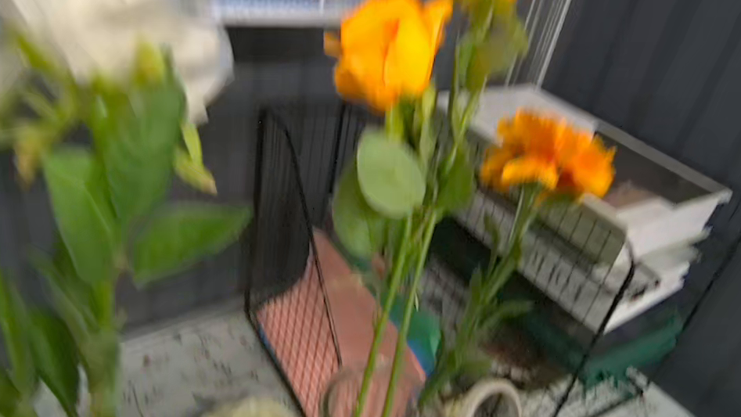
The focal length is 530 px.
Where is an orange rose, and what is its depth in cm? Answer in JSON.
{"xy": [543, 152], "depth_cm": 29.4}
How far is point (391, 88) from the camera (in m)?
0.29
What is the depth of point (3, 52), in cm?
18.2
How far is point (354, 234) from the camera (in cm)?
32.8
